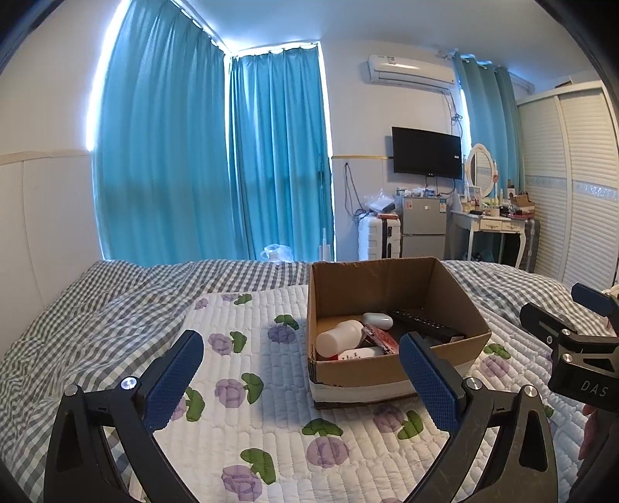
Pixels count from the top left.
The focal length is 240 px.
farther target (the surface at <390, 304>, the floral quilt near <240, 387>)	surface at <390, 304>
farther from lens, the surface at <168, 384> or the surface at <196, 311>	surface at <196, 311>
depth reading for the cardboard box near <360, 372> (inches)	8.2
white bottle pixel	<339, 337>
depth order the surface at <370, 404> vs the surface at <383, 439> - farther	surface at <370, 404>
